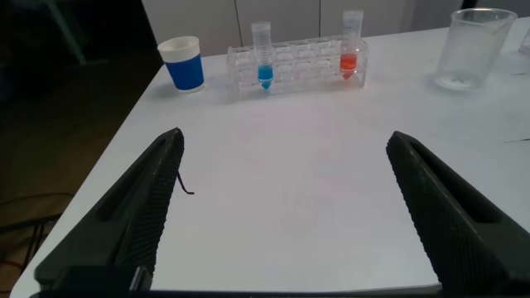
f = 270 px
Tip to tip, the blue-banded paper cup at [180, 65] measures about 4.3 inches.
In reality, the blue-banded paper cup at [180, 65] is 2.4 inches wide.
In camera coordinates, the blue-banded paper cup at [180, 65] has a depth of 19.5 inches.
